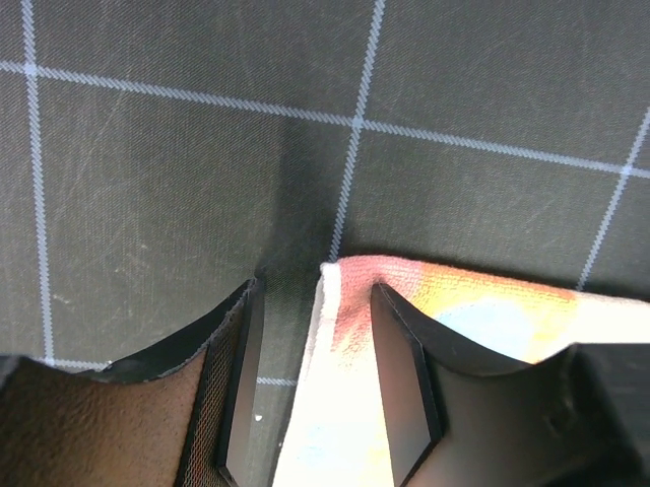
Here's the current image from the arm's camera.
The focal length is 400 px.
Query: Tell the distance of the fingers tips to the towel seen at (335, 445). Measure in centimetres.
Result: Approx. 7.5 cm.
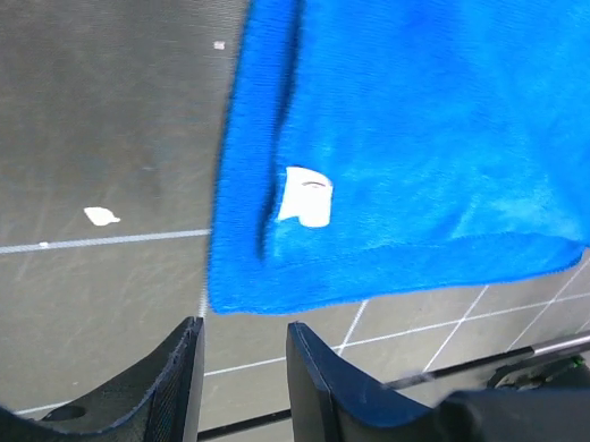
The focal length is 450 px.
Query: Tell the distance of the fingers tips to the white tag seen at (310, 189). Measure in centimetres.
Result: Approx. 6.7 cm.
